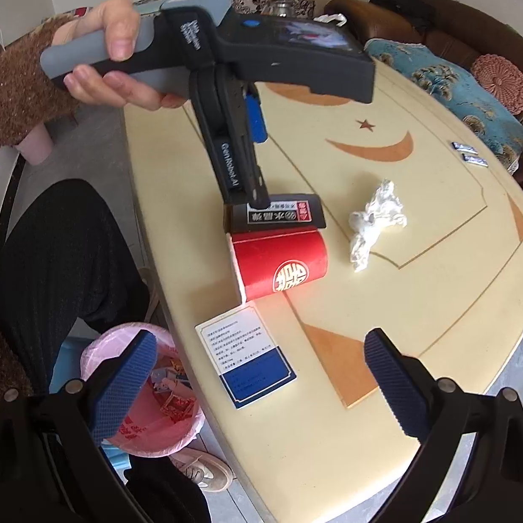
Input: I'm curious how wide the red paper cup is. Reply in plain English.
Output: The red paper cup has a width of 5.4 cm.
Input: Give me the range from the camera to the red paper cup. Reply in plain English.
Output: The camera is separated from the red paper cup by 21.8 cm.
Input: How far is the red paper cup near (271,261) to the pink-lined trash bin near (148,434)? Reply in plain English.
Output: Straight-line distance, the red paper cup near (271,261) to the pink-lined trash bin near (148,434): 47.4 cm.
